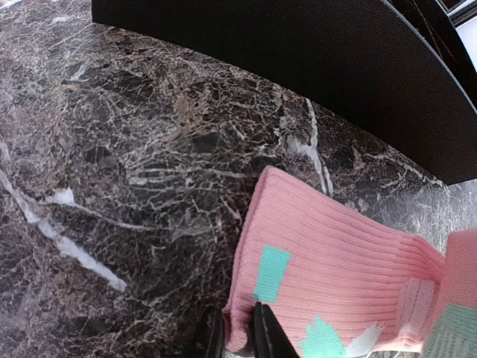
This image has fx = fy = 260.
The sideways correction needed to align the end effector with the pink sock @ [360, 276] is 0.07 m right.
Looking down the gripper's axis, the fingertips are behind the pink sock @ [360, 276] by 0.03 m.
